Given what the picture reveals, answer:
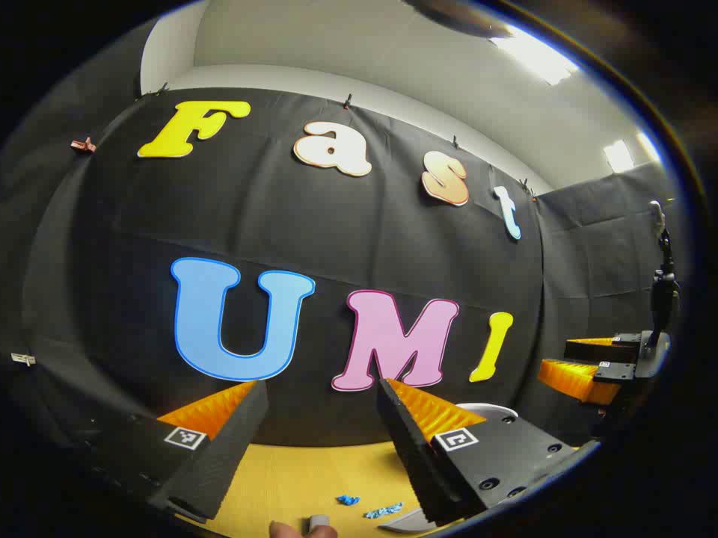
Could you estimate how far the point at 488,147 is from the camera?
106.0 centimetres

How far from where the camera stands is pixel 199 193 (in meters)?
0.453

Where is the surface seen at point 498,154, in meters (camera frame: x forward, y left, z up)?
(1.089, -0.858, 0.763)

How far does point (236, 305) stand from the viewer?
0.474 meters

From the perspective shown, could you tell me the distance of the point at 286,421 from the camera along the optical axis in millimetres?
502

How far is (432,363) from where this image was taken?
2.035 feet

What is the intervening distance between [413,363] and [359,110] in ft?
2.968

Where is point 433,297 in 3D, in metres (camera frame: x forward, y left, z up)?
(0.634, -0.207, -0.088)

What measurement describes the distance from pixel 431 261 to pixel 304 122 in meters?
0.597

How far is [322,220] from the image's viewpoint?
1.852ft

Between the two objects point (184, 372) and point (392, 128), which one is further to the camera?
point (392, 128)

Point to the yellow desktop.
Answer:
(295, 477)

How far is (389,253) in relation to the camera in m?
0.610

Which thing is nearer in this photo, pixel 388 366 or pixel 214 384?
pixel 214 384

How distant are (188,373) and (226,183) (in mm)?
541

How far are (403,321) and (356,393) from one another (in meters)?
0.253

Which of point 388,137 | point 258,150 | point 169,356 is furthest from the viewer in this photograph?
point 388,137

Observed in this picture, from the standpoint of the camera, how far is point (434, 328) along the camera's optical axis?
62.6cm
